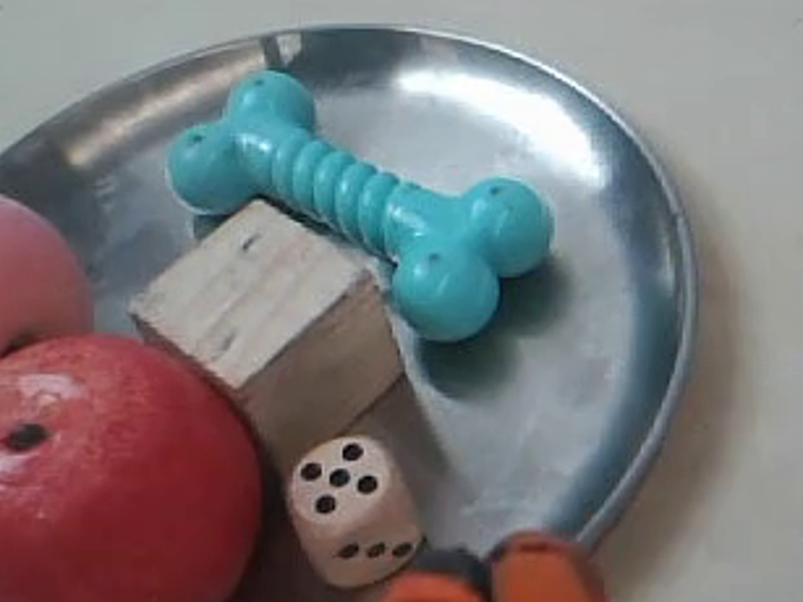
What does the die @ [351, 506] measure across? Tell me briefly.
The die @ [351, 506]: about 1.2 inches.
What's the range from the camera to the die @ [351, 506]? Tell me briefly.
Estimated at 12.8 inches.
